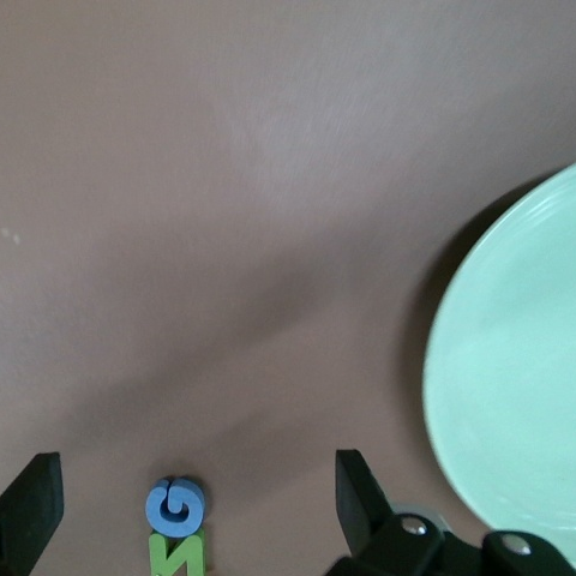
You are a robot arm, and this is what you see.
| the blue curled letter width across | 0.032 m |
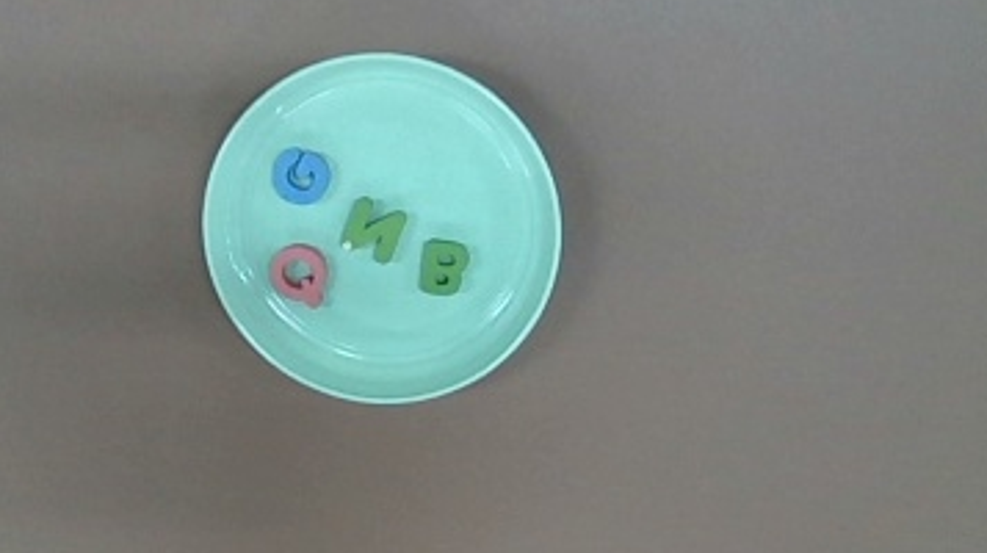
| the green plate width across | 0.198 m |
